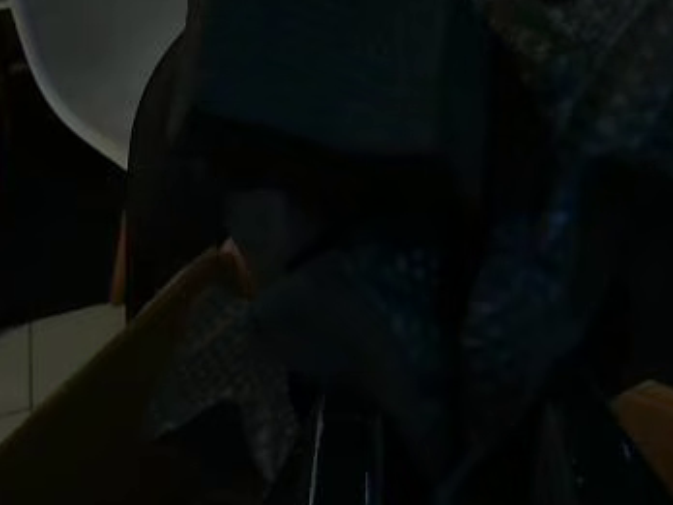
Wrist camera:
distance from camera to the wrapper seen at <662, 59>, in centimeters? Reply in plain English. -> Along the camera's viewing axis, the wrapper seen at <662, 59> is 8.2 centimeters out.
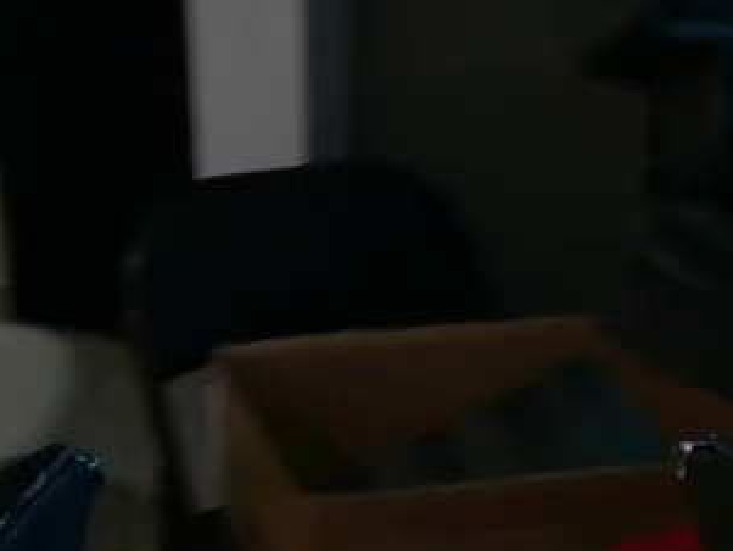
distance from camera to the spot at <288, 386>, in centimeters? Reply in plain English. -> Along the camera's viewing axis, the spot at <288, 386> is 90.4 centimeters out.
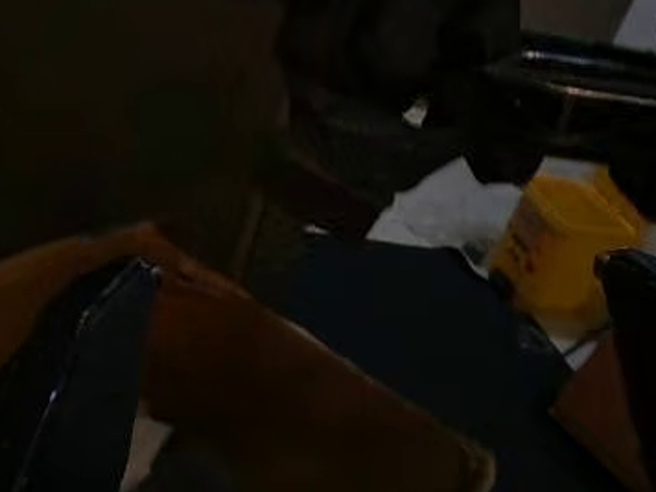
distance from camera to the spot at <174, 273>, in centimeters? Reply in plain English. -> Along the camera's viewing axis, the spot at <174, 273> is 55.5 centimeters out.
